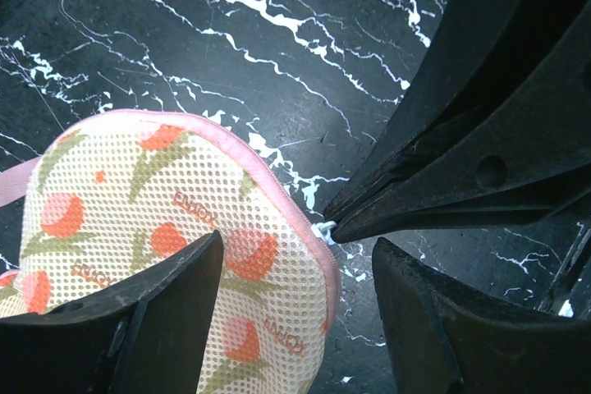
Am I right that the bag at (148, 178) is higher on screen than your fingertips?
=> yes
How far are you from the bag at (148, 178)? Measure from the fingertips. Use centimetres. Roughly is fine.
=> about 7 centimetres
